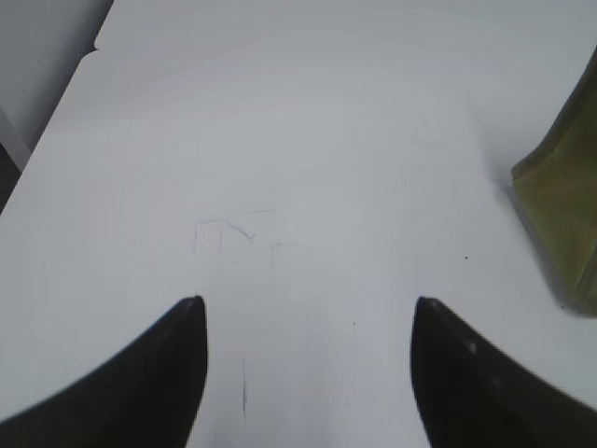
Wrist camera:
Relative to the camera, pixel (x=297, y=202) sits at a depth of 18.0 in.
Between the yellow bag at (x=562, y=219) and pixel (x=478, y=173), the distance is 4.2 in.
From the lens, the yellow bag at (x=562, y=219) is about 15.3 in away.
